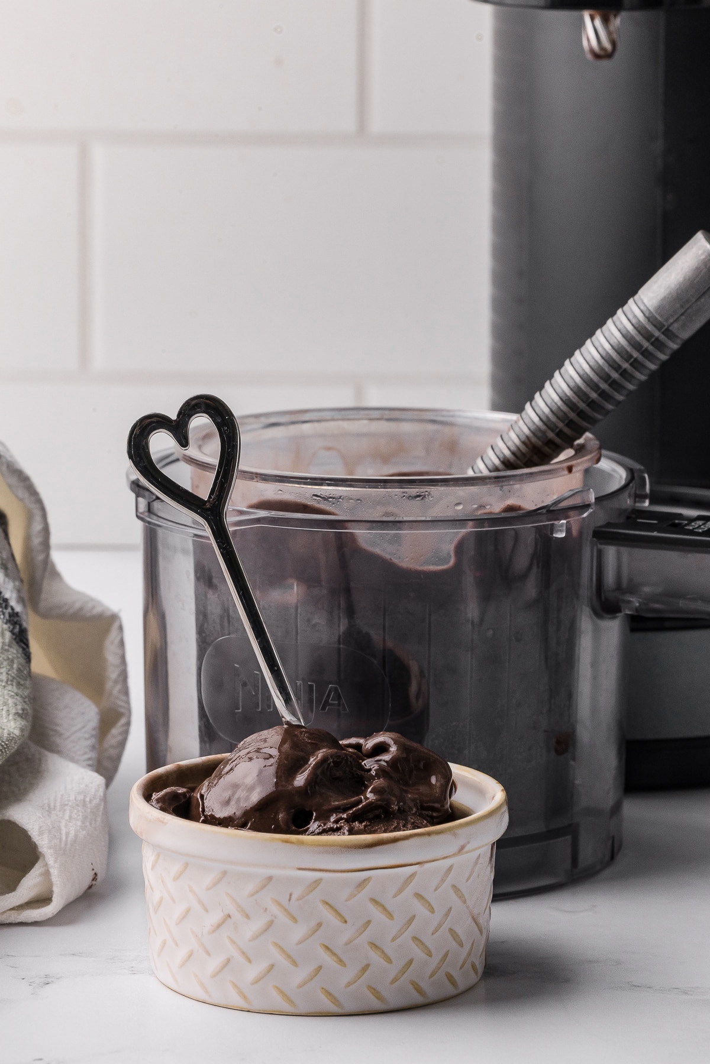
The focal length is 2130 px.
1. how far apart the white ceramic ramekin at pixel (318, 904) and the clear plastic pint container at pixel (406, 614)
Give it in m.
Just about 0.098 metres.
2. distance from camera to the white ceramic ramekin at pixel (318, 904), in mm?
The camera is 499 millimetres from the white ceramic ramekin at pixel (318, 904).
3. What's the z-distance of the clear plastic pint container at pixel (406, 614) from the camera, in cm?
It's 56.9 centimetres away.
